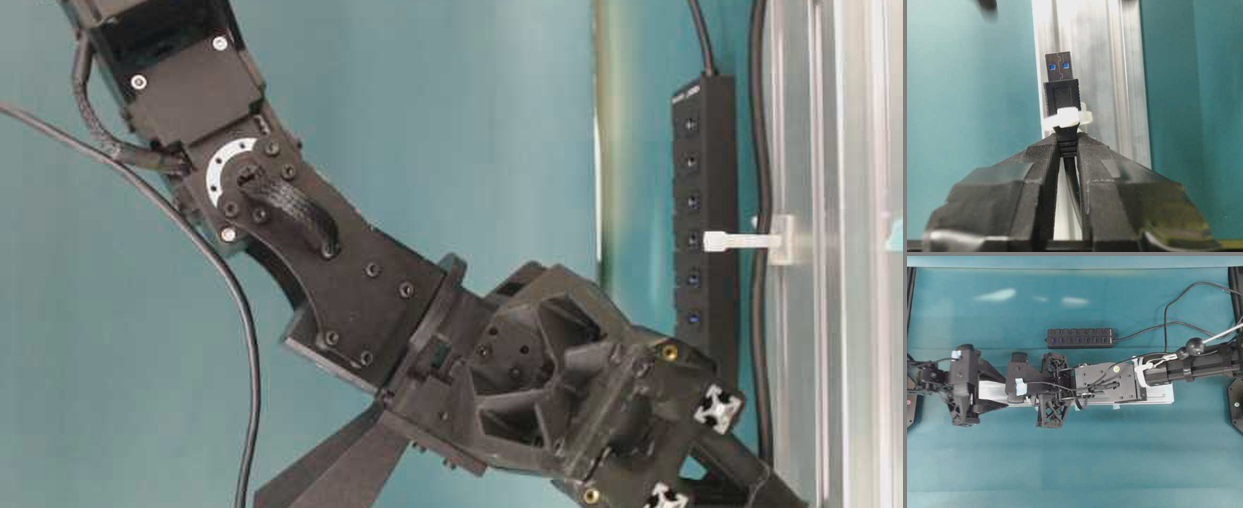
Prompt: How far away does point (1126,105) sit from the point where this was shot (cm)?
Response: 19.9 centimeters.

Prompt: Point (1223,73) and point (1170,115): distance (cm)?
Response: 4.5 centimeters.

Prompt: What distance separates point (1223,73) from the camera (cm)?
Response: 22.2 centimeters.

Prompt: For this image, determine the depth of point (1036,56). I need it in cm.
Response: 20.9 centimeters.

